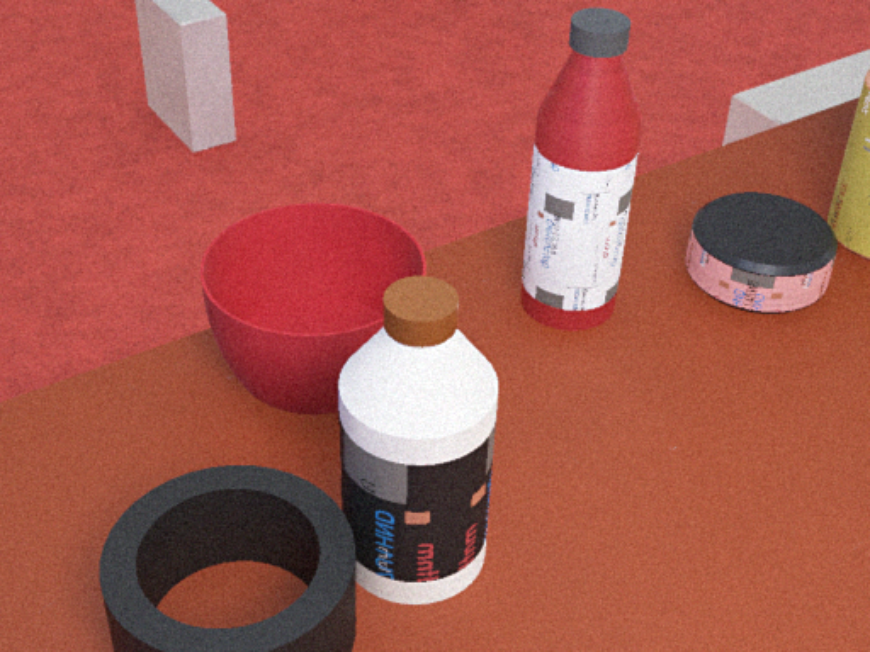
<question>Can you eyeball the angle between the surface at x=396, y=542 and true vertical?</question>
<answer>around 0°</answer>
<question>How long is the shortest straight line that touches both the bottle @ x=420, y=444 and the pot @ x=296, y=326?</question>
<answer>around 2.1 inches</answer>
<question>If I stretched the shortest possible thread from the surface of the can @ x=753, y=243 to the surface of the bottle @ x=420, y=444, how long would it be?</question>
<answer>around 8.9 inches</answer>
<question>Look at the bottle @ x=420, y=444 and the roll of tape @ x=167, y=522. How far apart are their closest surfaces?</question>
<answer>around 0.2 inches</answer>
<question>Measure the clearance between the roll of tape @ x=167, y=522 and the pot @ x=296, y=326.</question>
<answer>around 2.9 inches</answer>
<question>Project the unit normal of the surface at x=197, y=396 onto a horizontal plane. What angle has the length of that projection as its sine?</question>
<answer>around 0°</answer>
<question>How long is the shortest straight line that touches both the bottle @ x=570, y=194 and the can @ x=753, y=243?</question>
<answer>around 2.0 inches</answer>
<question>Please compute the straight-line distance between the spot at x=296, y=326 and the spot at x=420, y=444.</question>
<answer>around 8.6 inches</answer>
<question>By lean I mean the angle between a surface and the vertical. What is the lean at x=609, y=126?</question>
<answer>around 23°</answer>
